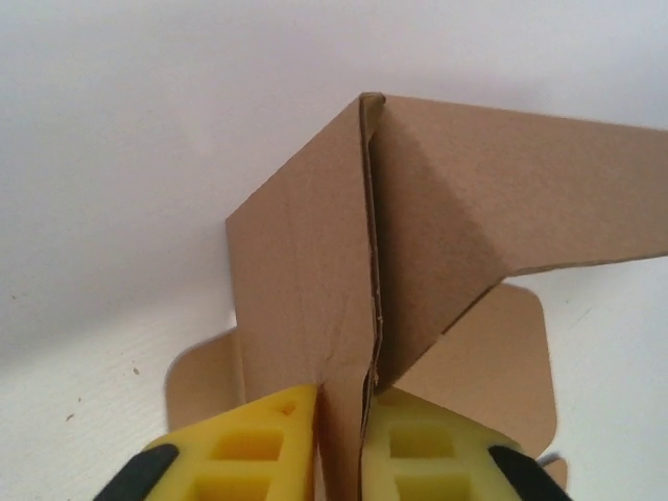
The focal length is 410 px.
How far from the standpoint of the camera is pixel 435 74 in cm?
20.9

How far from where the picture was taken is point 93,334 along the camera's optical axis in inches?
5.26

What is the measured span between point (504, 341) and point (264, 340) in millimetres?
148

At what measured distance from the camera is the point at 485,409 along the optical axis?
0.210 m

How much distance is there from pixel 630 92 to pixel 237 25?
287 millimetres

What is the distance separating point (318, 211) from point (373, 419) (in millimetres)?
40

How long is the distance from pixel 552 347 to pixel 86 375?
0.234 metres

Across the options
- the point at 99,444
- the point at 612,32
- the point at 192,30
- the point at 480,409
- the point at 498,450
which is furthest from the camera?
the point at 612,32

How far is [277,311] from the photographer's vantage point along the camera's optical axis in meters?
0.109

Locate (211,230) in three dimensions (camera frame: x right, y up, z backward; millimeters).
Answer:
(-45, 8, -153)

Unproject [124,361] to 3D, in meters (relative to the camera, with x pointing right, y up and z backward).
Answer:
(-0.069, -0.037, -0.137)

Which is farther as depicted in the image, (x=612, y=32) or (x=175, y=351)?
(x=612, y=32)

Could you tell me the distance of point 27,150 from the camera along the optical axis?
5.06 inches

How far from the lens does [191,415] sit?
146 mm

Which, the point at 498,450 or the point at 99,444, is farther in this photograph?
the point at 99,444

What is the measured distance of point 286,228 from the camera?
0.100 metres

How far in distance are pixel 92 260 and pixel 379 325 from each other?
0.111 metres

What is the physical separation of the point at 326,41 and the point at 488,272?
0.159 metres

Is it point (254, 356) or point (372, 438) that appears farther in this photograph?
point (254, 356)

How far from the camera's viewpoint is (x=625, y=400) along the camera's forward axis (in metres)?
0.266

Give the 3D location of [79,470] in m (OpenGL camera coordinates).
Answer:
(-0.080, -0.070, -0.129)

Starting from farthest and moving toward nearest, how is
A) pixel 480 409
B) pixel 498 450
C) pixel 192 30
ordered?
pixel 480 409 > pixel 192 30 > pixel 498 450

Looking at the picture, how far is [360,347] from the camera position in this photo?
0.069 metres
